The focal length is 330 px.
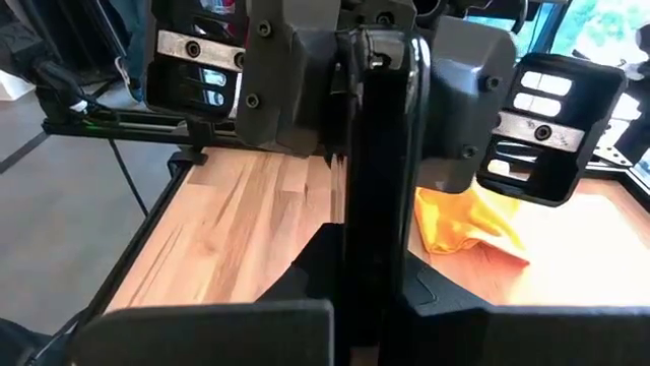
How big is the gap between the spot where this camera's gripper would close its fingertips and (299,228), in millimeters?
347

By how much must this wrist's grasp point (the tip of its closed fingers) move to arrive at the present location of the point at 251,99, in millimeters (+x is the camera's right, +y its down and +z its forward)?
(-37, -48, 5)

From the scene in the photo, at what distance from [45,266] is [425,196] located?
144.6 centimetres

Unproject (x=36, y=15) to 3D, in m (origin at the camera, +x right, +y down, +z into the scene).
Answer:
(-1.732, -1.000, 1.946)

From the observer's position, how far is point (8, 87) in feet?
6.992

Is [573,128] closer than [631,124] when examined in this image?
Yes

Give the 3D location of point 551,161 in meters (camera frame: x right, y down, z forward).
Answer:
(0.091, -0.009, 0.132)

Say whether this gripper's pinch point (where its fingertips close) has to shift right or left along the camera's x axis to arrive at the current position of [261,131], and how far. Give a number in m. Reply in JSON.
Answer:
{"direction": "left", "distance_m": 0.033}

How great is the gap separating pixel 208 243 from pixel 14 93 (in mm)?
2664

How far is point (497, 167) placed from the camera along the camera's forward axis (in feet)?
0.452

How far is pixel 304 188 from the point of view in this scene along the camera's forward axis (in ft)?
1.678

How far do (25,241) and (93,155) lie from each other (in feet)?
1.945

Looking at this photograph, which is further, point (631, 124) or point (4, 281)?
point (4, 281)

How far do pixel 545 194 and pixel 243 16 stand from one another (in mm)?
142

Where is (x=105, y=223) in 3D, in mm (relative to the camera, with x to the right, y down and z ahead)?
(-955, 170, 1406)

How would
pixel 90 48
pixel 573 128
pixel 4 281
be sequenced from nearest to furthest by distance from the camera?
1. pixel 573 128
2. pixel 4 281
3. pixel 90 48

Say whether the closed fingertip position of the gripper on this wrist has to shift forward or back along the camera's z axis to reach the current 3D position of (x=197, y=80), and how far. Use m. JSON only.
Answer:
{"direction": "forward", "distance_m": 0.027}

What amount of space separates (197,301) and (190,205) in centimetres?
15.5

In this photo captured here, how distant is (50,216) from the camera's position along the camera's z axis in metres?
1.412

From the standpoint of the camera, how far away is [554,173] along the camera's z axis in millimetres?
132

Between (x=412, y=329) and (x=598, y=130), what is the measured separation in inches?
4.51

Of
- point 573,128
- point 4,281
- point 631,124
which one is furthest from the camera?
point 4,281

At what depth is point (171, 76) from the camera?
0.135 m

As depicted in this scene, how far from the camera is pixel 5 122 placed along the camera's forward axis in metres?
1.925

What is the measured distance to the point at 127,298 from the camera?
354 mm

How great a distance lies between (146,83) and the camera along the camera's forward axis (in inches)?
5.28

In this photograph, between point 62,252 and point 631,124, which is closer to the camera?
point 631,124
